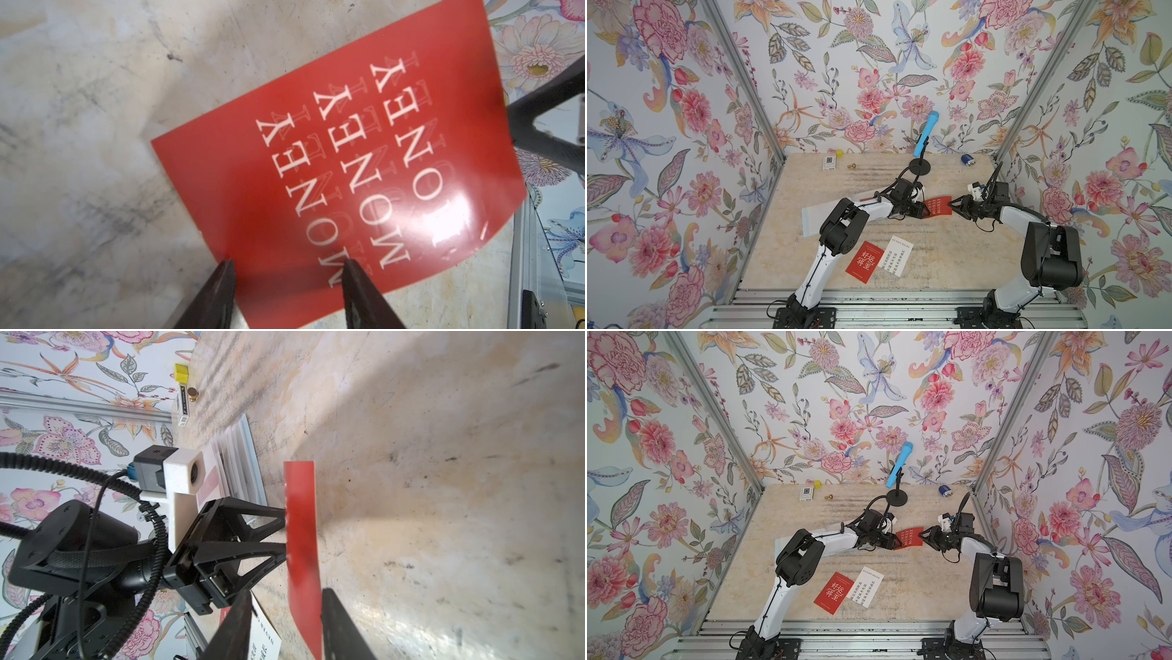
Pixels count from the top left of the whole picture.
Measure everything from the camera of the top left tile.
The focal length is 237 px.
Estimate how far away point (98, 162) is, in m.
0.080
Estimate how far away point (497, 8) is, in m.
0.360
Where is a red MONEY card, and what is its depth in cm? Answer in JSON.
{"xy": [339, 169], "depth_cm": 9.5}
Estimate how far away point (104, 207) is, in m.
0.079
